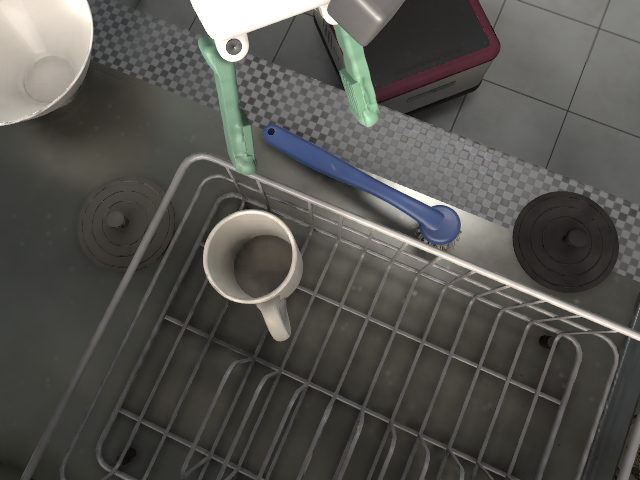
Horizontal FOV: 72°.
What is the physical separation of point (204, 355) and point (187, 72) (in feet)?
1.09

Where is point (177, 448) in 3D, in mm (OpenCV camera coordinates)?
(-148, 217, 461)

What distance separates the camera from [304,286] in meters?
0.48

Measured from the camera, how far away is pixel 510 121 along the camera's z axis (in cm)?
134.5

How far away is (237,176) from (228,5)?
0.30 meters

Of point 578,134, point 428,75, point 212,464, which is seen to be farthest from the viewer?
point 578,134

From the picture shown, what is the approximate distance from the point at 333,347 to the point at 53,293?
31.7 cm

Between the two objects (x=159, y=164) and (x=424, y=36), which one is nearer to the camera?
(x=159, y=164)

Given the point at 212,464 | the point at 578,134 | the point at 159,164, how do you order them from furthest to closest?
the point at 578,134 > the point at 159,164 > the point at 212,464

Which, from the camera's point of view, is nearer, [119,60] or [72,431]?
[72,431]

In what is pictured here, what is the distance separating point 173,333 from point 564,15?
1.54 m

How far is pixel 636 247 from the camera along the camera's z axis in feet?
1.57

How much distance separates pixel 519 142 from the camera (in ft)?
4.37

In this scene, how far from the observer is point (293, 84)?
0.53 m

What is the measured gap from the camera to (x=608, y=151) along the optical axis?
1317 millimetres

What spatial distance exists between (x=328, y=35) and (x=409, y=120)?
85.9 centimetres

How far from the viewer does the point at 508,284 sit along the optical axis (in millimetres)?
355

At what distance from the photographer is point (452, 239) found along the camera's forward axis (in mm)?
453

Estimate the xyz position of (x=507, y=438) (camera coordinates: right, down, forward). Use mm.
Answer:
(191, 202, 450)

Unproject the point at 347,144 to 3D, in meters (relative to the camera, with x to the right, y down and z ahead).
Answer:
(0.032, -0.110, 0.510)

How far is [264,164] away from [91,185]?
0.20m

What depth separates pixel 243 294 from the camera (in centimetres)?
43.3

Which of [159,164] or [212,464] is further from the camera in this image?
[159,164]
